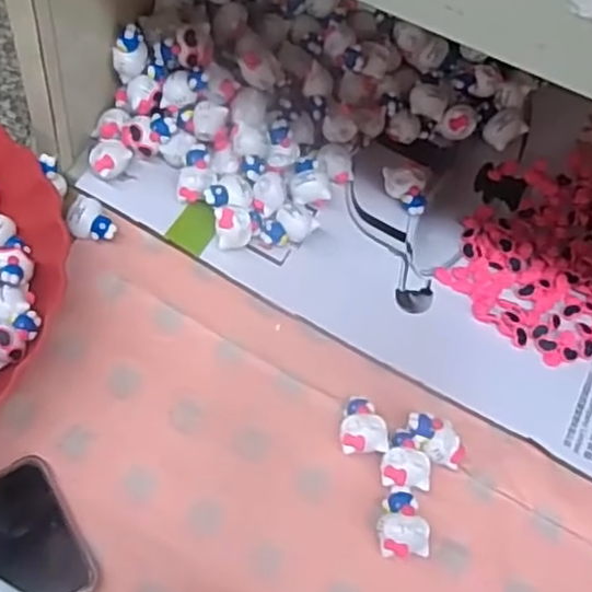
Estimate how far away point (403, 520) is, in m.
0.372
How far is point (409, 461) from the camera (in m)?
0.390
